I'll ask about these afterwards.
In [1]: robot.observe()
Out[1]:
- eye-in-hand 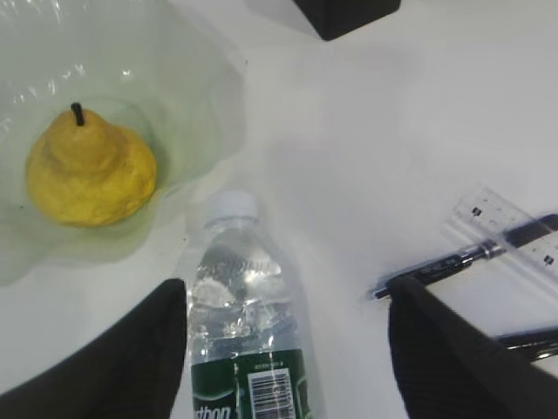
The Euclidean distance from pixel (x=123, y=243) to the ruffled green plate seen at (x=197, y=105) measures 0.106 m.
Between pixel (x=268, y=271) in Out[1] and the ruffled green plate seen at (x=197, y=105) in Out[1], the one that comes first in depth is pixel (x=268, y=271) in Out[1].
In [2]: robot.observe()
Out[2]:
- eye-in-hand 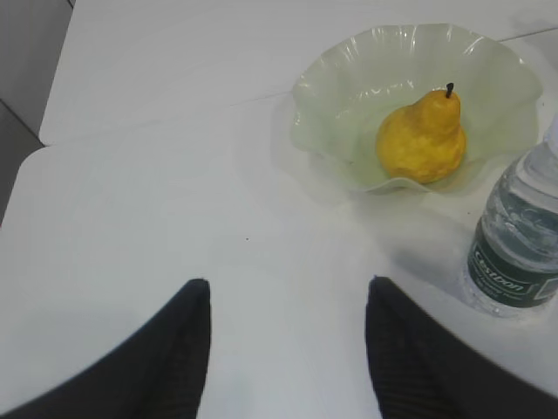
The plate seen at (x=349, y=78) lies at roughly 0.457 m from the camera.
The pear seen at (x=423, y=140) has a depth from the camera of 0.346 m.
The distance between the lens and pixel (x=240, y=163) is 0.447 m.
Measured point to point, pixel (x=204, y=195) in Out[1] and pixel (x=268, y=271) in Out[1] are 0.087 m apart.
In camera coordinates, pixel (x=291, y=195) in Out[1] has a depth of 0.299 m.
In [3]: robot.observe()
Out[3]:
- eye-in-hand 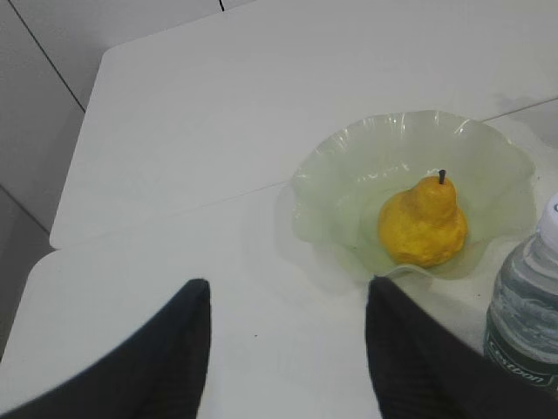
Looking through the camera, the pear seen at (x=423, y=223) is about 0.351 m away.
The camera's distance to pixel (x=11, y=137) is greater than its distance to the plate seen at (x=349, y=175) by 0.570 m.
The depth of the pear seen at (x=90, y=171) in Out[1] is 0.234 m.
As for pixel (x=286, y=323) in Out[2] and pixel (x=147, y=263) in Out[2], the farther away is pixel (x=147, y=263) in Out[2].
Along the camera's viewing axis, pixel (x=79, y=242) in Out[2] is 0.424 m out.
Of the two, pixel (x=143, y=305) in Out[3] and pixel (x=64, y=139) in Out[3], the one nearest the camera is pixel (x=143, y=305) in Out[3].
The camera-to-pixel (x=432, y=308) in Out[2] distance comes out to 0.325 m.
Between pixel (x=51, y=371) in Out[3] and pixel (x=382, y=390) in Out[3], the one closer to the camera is pixel (x=382, y=390) in Out[3].
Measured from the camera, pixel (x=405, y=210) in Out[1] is 0.292 m away.
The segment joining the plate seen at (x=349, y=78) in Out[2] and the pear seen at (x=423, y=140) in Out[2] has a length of 0.143 m.
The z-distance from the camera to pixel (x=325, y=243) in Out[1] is 0.284 m.
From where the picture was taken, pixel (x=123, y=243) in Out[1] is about 0.286 m away.
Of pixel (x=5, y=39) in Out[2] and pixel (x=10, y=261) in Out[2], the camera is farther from pixel (x=5, y=39) in Out[2].
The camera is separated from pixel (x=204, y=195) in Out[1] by 0.299 m.
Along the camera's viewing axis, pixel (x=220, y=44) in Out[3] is 0.836 m out.
